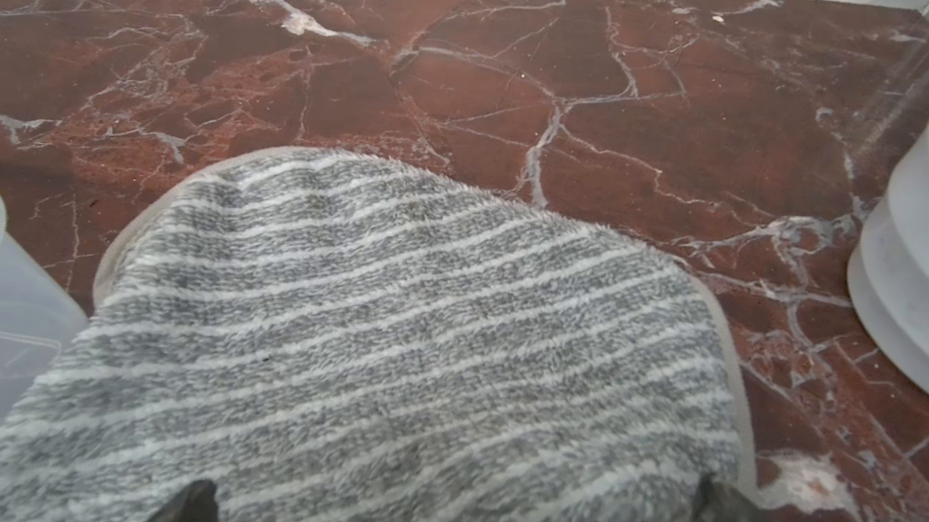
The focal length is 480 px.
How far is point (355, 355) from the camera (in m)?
0.17
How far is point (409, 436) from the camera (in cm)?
15.1
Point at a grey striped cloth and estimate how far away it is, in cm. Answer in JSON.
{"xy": [433, 370], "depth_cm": 17.1}
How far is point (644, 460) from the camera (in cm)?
13.1
